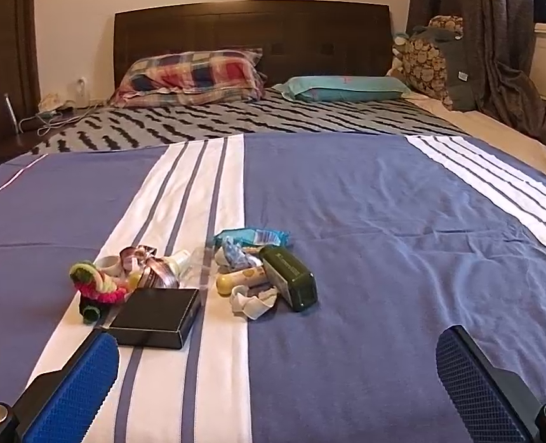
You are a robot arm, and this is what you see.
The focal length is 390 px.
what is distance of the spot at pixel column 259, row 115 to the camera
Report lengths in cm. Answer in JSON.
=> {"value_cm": 132.0}
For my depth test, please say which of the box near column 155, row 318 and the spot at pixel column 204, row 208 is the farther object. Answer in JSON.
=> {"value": "spot at pixel column 204, row 208"}
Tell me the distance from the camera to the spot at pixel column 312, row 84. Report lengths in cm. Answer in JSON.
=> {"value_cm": 158.8}
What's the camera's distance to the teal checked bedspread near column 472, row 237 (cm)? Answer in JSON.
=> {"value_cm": null}
